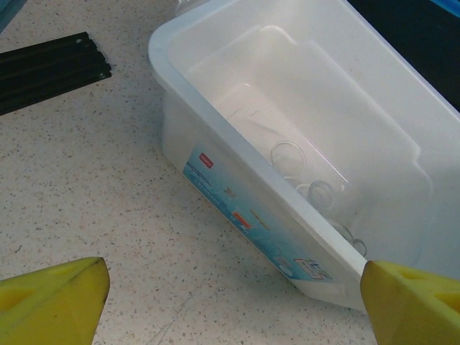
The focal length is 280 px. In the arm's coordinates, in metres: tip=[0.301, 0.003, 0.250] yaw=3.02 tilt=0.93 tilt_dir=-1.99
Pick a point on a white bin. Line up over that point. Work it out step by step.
White bin: at (215, 93)
Where the gripper would land: (153, 283)
Error right in the picture ~ 0.055 m
Error up in the picture ~ 0.250 m
Picture right, in the arm's axes = (cos(yaw), sin(yaw)) = (cos(3.02), sin(3.02)) = (-0.993, 0.121)
Picture up, in the arm's axes = (-sin(yaw), cos(yaw)) = (-0.121, -0.993)
Move = error right * picture right + error up * picture up = 0.055 * (-0.993, 0.121) + 0.250 * (-0.121, -0.993) = (-0.085, -0.242) m
Target = tip + move = (0.301, 0.003) + (-0.085, -0.242) = (0.216, -0.239) m
Length of the move = sqrt((-0.085)**2 + (-0.242)**2) = 0.256 m
Already lined up (within 0.02 m)? 0.256 >= 0.02, so no
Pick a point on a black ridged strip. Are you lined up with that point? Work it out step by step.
Black ridged strip: at (51, 67)
Where the gripper would land: (153, 283)
Error right in the picture ~ -0.148 m
Error up in the picture ~ 0.235 m
Picture right, in the arm's axes = (cos(yaw), sin(yaw)) = (cos(3.02), sin(3.02)) = (-0.993, 0.121)
Picture up, in the arm's axes = (-sin(yaw), cos(yaw)) = (-0.121, -0.993)
Move = error right * picture right + error up * picture up = -0.148 * (-0.993, 0.121) + 0.235 * (-0.121, -0.993) = (0.119, -0.251) m
Target = tip + move = (0.301, 0.003) + (0.119, -0.251) = (0.420, -0.248) m
Length of the move = sqrt(0.119**2 + (-0.251)**2) = 0.278 m
Lined up (within 0.02 m)? 0.278 >= 0.02, so no
